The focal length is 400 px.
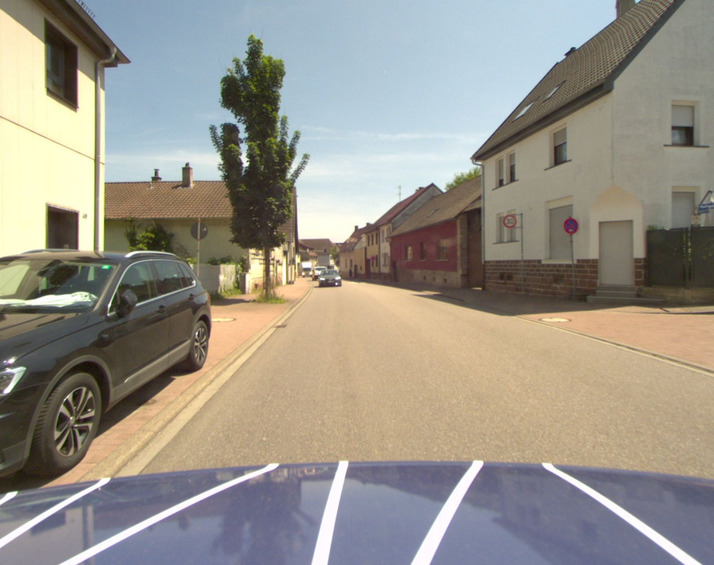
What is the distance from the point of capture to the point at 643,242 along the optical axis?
1294 centimetres

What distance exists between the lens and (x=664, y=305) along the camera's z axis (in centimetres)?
1233

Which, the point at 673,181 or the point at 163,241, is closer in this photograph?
the point at 673,181

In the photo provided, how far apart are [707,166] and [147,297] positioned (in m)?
16.7

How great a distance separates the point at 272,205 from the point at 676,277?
12.8m

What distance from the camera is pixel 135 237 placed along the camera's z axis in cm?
1982

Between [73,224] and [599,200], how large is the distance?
15.0 m

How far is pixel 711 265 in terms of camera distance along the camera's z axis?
11.4m

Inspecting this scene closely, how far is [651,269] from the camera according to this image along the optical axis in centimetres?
1282

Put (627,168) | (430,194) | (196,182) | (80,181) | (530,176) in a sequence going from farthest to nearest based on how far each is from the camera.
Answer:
(430,194)
(196,182)
(530,176)
(627,168)
(80,181)

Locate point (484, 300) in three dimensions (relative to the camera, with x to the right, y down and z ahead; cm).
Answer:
(548, 75, 1754)

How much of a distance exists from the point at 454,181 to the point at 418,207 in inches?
699

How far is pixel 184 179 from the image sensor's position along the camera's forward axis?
2285 centimetres

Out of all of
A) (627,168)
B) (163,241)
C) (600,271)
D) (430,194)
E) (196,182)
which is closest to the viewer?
(627,168)

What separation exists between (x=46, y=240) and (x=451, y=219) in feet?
69.8

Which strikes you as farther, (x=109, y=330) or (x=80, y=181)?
(x=80, y=181)

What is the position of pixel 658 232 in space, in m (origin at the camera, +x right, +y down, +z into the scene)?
(9.49, -1.59, 12.81)

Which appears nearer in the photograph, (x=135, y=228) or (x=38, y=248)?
(x=38, y=248)

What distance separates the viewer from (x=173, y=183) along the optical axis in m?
23.7

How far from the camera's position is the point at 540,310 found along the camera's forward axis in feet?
45.0

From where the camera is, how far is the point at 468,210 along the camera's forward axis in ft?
79.1

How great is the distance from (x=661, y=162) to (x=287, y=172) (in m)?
12.9

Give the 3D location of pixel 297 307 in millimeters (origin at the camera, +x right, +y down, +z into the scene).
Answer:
(-2312, 956, 15224)
